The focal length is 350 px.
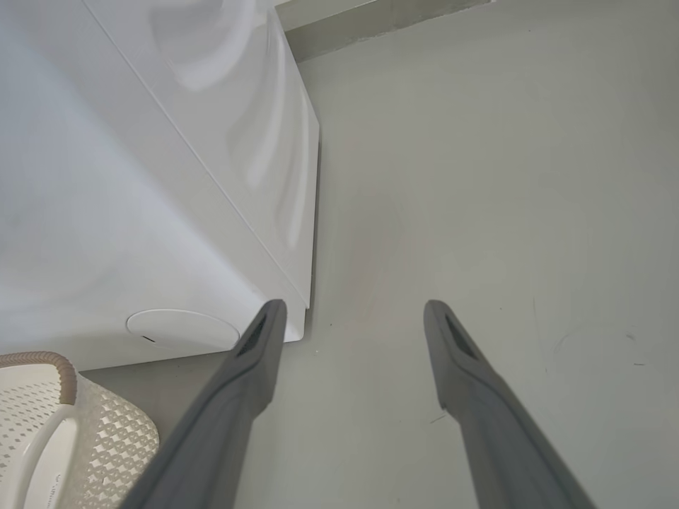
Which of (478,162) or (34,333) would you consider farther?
(478,162)

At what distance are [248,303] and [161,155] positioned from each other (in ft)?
0.480

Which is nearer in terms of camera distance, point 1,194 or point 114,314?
point 1,194

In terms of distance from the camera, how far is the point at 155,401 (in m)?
0.410

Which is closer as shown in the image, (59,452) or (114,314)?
(59,452)

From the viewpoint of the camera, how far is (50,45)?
14.4 centimetres

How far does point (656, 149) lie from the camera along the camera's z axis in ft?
1.279

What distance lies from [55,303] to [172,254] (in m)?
0.153

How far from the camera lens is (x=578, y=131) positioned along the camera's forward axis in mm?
442

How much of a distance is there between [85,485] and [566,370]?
402mm

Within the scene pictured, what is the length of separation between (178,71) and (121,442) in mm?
317

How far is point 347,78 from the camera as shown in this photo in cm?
70.7

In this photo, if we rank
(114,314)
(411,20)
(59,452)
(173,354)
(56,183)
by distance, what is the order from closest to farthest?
(56,183) → (59,452) → (114,314) → (173,354) → (411,20)

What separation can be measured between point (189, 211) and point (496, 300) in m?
0.295

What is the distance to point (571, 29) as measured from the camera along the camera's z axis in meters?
0.572

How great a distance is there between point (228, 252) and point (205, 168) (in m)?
0.062

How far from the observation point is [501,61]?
57.8 centimetres

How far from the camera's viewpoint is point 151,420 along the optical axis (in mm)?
371

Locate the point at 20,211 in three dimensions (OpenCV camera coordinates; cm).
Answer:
(-19.4, -2.6, 20.7)

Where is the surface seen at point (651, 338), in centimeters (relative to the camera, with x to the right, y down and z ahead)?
(26.5, 7.1, 28.7)

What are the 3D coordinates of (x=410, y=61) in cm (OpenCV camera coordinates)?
(13.7, -37.6, 66.8)

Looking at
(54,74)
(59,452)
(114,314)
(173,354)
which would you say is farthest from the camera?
(173,354)

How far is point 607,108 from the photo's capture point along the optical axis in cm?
44.9
